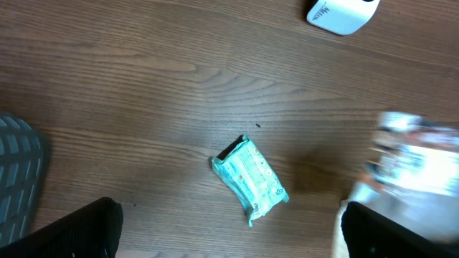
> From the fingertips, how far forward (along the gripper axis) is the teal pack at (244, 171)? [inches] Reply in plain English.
Depth-wise, along the approach, the teal pack at (244, 171) lies in front of the fingers by 8.1 inches.
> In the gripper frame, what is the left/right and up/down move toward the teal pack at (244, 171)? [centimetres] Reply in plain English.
The alignment correction needed for the teal pack at (244, 171) in the gripper's frame is 2.0 centimetres to the right and 13.1 centimetres down.
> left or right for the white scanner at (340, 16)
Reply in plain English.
In this image, the white scanner at (340, 16) sits on the gripper's right.
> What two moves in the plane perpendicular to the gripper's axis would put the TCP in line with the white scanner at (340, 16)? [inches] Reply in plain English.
In the tool frame, pointing the fingers straight at the white scanner at (340, 16) calls for a shift of 6.7 inches to the right and 2.8 inches up.
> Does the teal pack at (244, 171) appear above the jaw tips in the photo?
Yes.
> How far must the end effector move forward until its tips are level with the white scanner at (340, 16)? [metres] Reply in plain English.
The axial distance from the jaws to the white scanner at (340, 16) is 0.328 metres.
